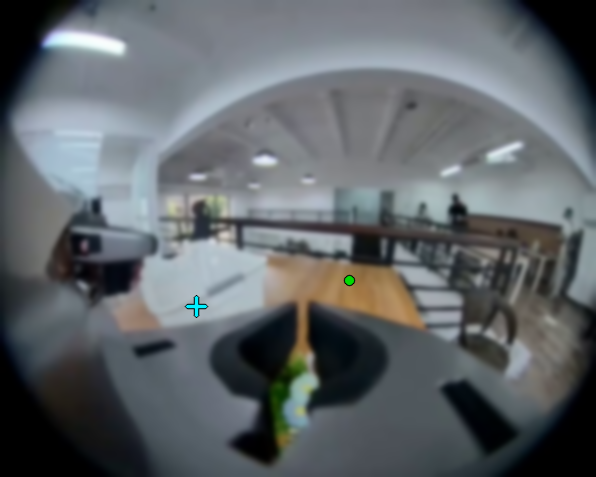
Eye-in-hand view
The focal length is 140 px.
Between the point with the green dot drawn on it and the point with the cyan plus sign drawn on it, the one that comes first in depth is the point with the cyan plus sign drawn on it.
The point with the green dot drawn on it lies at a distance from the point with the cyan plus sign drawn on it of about 61.2 cm.
